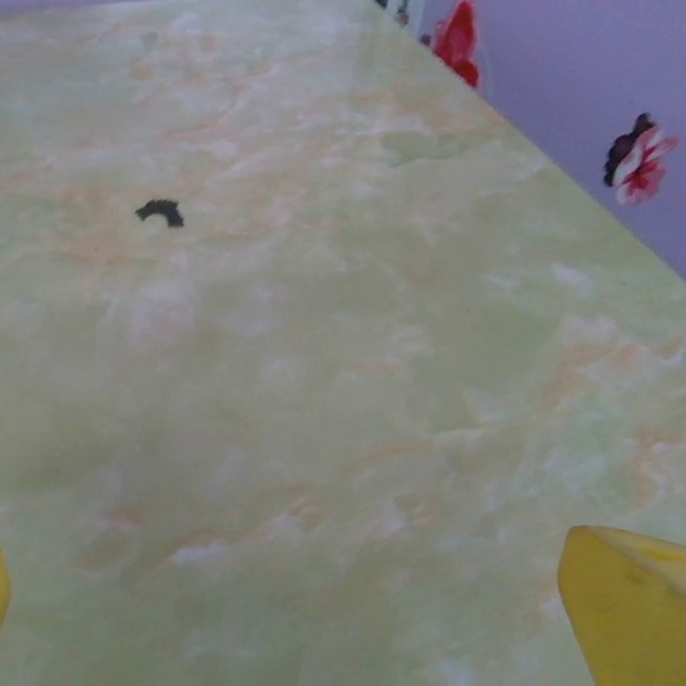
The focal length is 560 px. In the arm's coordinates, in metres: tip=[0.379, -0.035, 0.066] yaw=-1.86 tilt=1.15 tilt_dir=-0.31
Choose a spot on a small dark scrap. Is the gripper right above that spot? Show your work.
Small dark scrap: at (162, 209)
Going straight down, the gripper lands at: (274, 640)
Gap right in the image ≈ -0.044 m
Gap up in the image ≈ 0.162 m
Image right, in the arm's axes = (cos(yaw), sin(yaw)) = (cos(-1.86), sin(-1.86)) = (-0.285, -0.958)
Image up, in the arm's axes = (-sin(yaw), cos(yaw)) = (0.958, -0.285)
Move = gap right * image right + gap up * image up = -0.044 * (-0.285, -0.958) + 0.162 * (0.958, -0.285) = (0.168, -0.004) m
Target = tip + move = (0.379, -0.035) + (0.168, -0.004) = (0.547, -0.039) m
Distance to move = sqrt(0.168^2 + (-0.004)^2) = 0.168 m
Lined up (within 0.02 m)? 0.168 >= 0.02, so no
